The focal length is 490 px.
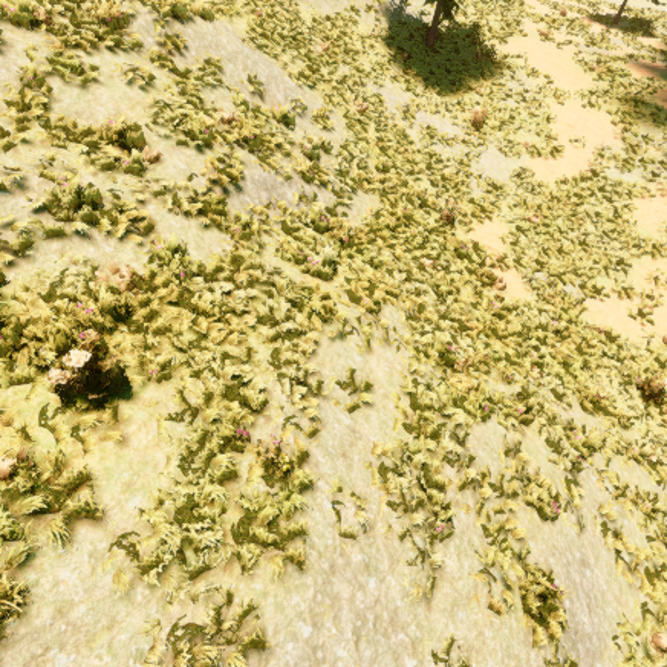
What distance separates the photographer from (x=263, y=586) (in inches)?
208

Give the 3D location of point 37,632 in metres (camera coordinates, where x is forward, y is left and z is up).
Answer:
(4.36, 2.40, -2.42)

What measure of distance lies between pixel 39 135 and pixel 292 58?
937 centimetres

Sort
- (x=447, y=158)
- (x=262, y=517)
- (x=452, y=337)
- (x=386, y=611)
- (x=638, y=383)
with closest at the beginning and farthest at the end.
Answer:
1. (x=262, y=517)
2. (x=386, y=611)
3. (x=452, y=337)
4. (x=638, y=383)
5. (x=447, y=158)

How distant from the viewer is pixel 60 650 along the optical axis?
440cm

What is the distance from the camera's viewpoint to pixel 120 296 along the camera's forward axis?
6.55 m

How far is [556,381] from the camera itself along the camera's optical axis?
11.4 m

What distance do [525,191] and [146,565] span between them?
15973 mm

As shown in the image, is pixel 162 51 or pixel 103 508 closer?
pixel 103 508

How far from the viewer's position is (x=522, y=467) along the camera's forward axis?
28.3ft

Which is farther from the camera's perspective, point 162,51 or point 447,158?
point 447,158

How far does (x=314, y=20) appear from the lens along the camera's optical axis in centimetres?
1775

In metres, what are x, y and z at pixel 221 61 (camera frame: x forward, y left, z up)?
(11.54, 2.70, 6.63)

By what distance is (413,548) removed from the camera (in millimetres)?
6561

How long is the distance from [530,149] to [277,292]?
13.8 meters

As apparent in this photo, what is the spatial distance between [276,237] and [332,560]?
19.1 feet

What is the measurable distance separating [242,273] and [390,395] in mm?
3117

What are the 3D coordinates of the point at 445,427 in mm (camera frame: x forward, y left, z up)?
(8119, -1876, -1511)

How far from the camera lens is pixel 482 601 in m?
6.78

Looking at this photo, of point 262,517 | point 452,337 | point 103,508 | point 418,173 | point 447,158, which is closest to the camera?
point 103,508

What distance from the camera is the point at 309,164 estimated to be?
1176 centimetres

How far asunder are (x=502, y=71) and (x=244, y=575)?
2189cm
